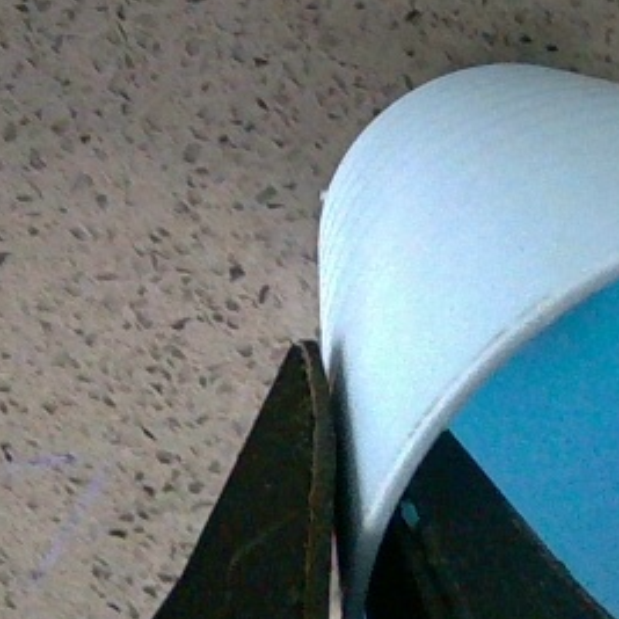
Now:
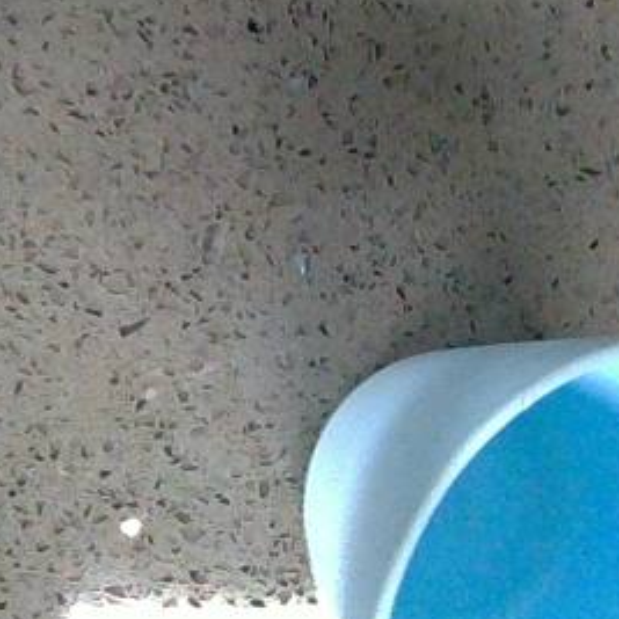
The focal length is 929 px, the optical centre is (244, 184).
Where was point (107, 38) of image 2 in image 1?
out of view
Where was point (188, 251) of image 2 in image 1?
out of view
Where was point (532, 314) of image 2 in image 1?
out of view
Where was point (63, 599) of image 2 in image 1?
out of view
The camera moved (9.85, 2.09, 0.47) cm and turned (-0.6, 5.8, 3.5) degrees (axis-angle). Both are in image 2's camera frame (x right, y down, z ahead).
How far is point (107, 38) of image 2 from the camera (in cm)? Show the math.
Same point in image 1: out of view, so can't triangulate
Estimated depth ≈ 16.8 cm
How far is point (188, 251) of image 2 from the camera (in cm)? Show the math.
Same point in image 1: out of view, so can't triangulate
Estimated depth ≈ 17.2 cm
